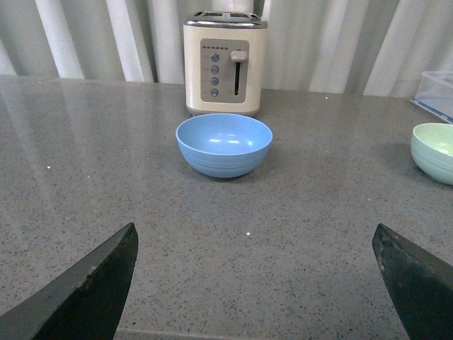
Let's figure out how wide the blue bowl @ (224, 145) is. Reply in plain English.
The width across the blue bowl @ (224, 145) works out to 0.117m.
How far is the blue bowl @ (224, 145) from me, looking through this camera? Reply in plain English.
The blue bowl @ (224, 145) has a depth from the camera of 0.457m.
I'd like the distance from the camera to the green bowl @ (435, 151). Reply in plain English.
The depth at the green bowl @ (435, 151) is 0.380m.
